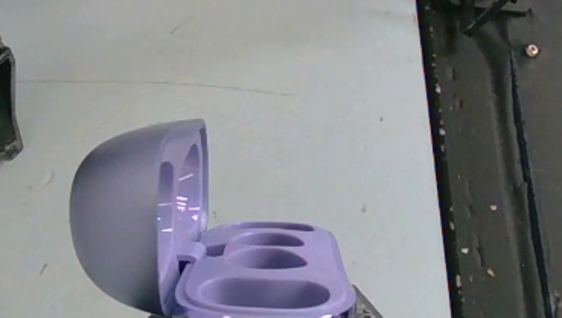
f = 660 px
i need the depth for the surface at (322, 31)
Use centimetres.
The depth is 46.5 cm.

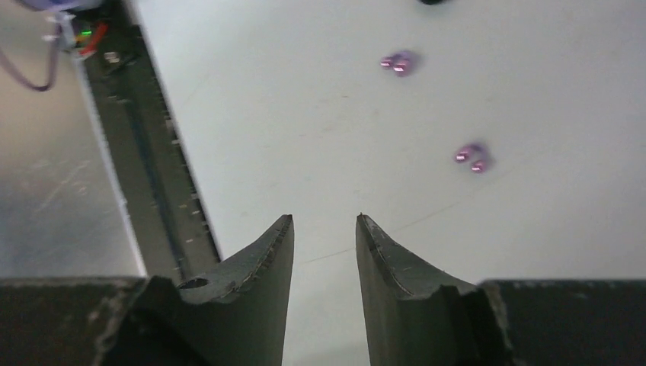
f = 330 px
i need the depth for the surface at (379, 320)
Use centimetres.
The depth is 8.1 cm.

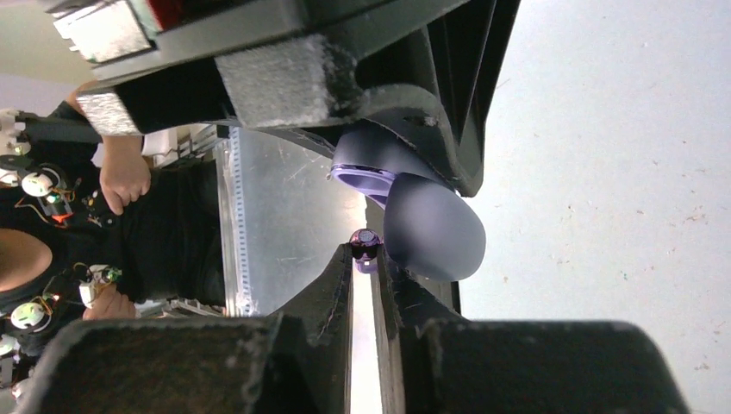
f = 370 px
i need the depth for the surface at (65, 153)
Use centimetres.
The depth is 80.3 cm.

